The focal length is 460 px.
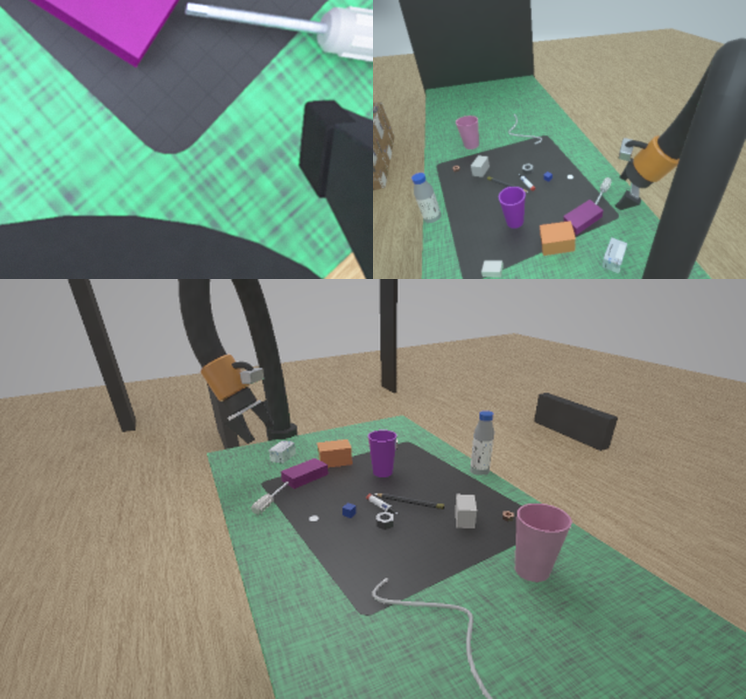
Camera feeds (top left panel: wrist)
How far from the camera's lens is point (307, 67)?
0.782 feet

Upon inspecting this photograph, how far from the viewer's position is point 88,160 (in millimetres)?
222

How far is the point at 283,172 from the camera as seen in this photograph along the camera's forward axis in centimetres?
23.6

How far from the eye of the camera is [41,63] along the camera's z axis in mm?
218

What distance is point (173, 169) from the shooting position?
0.228 m
